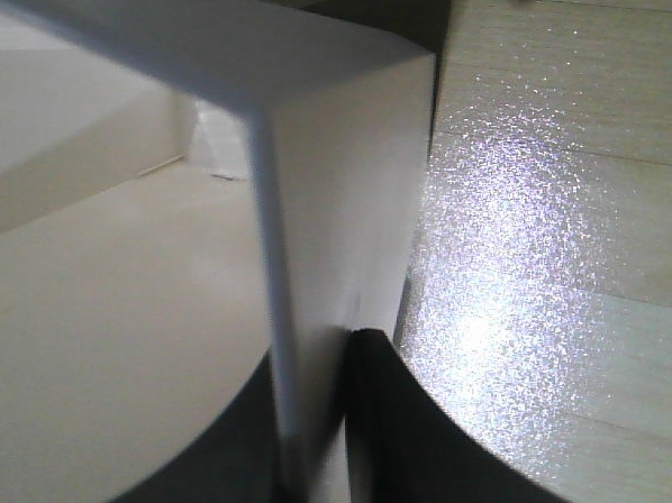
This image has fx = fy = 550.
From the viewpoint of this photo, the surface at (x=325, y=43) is 11 centimeters away.
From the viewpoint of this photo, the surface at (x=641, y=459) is 58 centimeters away.
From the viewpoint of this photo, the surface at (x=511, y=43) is 55 centimeters away.
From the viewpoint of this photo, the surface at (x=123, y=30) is 6 centimeters away.
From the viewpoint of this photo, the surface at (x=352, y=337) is 11 centimeters away.
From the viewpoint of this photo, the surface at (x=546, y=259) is 58 centimeters away.
